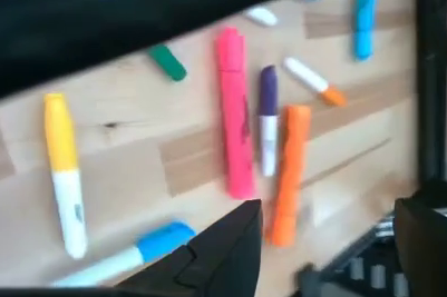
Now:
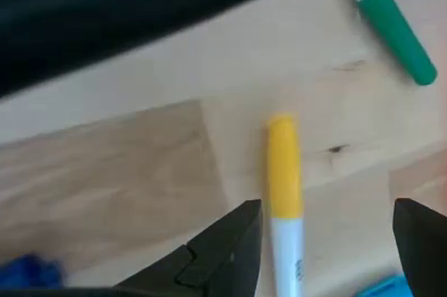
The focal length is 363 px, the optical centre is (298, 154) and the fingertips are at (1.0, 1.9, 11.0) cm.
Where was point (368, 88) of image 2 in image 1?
[134, 82]
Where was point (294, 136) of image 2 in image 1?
[66, 108]
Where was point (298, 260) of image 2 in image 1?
[76, 205]
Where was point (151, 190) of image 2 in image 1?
out of view
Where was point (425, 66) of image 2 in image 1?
[175, 66]
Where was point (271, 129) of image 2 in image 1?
[47, 103]
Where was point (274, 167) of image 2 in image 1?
[52, 132]
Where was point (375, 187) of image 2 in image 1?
[147, 155]
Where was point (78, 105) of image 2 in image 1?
out of view
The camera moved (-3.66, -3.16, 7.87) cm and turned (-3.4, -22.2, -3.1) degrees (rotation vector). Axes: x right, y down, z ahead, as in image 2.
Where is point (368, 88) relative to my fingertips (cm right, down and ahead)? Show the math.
In image 1: (134, 82)
Lens distortion: small
With the camera's turn undone = (134, 82) rotated by (3.4, 22.2, 3.1) degrees = (288, 62)
Shift in x = 288 - 368 = -80 px
Pixels from centre = 288 - 298 = -10 px
Depth = (focal length * move right - pixels from centre * move ahead) / shift = (363 * (-3.66) - (-10) * 7.87) / (-80) = (-1328.58 - (-78.7)) / (-80) = -1249.88 / (-80) = 15.6 cm
Right of the camera = (x - centre x) * depth / focal length = (368 - 298) * 15.6 / 363 = 3.0 cm
Down from the camera = (y - centre y) * depth / focal length = (88 - 154) * 15.6 / 363 = -2.8 cm
Offset = (right, down, depth) - fingertips = (3.0, -2.8, 15.6) - (1.0, 1.9, 11.0) = (2.0, -4.7, 4.6) cm
Would the fingertips close on that exact spot? no
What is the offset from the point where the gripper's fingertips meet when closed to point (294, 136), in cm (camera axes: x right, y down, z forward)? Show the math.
In image 1: (66, 108)
Lens distortion: too large to triangulate
Estimated depth ~ 13.4 cm
Right of the camera = (x - centre x) * depth / focal length = (294 - 298) * 13.4 / 363 = -0.1 cm
Down from the camera = (y - centre y) * depth / focal length = (136 - 154) * 13.4 / 363 = -0.7 cm
Offset = (right, down, depth) - fingertips = (-0.1, -0.7, 13.4) - (1.0, 1.9, 11.0) = (-1.1, -2.6, 2.4) cm
Would the fingertips close on that exact spot? no
